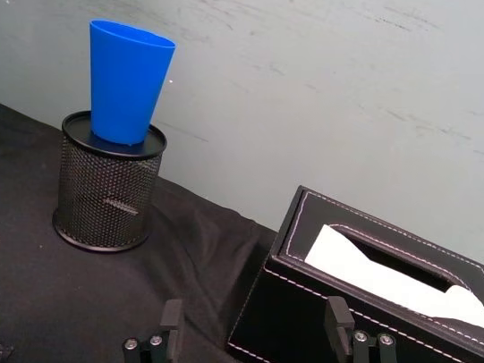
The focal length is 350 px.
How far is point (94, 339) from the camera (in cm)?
23.4
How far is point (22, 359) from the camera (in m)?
0.209
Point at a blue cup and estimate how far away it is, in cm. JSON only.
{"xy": [131, 58], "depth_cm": 24.0}
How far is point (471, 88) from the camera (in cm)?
56.0
